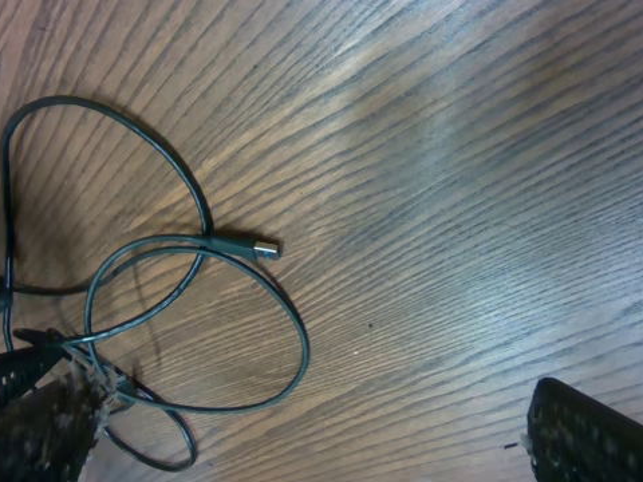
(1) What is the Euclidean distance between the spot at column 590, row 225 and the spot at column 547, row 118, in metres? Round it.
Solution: 0.05 metres
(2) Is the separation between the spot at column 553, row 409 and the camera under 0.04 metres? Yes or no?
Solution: no
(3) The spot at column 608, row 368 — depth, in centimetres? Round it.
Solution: 21 centimetres
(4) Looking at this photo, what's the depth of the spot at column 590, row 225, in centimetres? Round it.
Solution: 19 centimetres
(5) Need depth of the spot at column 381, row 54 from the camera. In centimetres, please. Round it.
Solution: 18 centimetres
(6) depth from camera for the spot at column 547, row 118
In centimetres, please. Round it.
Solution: 17 centimetres
